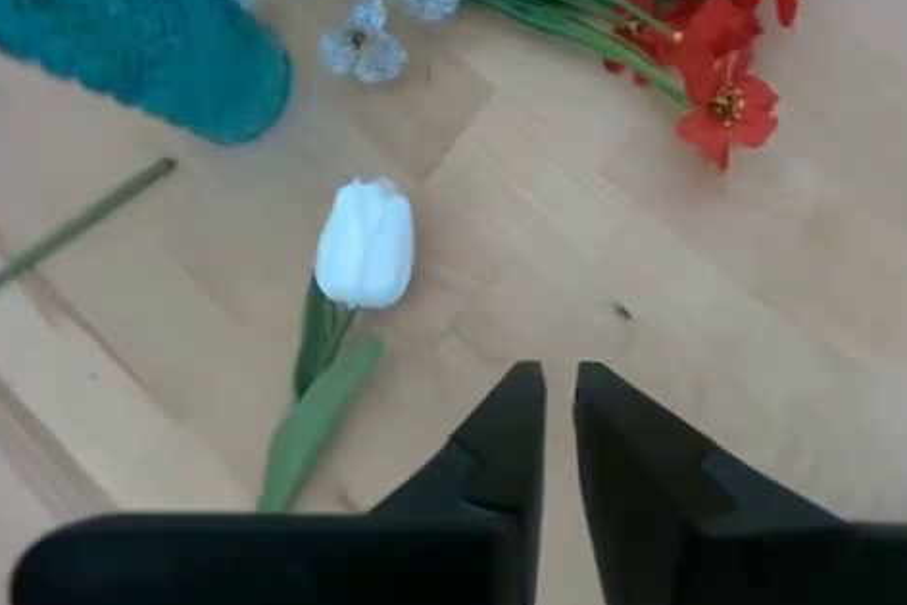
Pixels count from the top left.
0.022 metres of clearance, enough for the white rosebud? no
